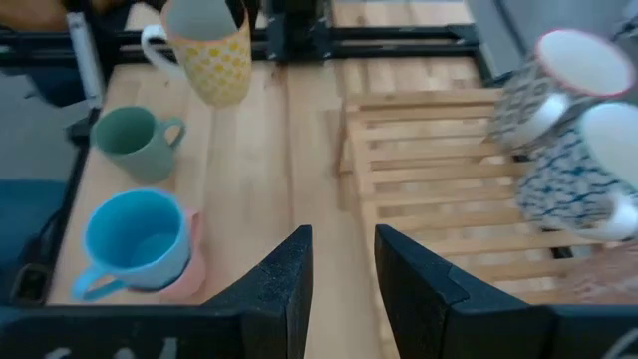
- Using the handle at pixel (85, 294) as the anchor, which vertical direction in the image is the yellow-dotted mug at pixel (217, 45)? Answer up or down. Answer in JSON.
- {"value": "up"}
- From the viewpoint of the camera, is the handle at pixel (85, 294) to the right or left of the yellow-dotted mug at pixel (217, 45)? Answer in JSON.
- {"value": "left"}
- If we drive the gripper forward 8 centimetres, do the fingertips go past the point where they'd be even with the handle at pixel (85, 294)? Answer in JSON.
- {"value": false}
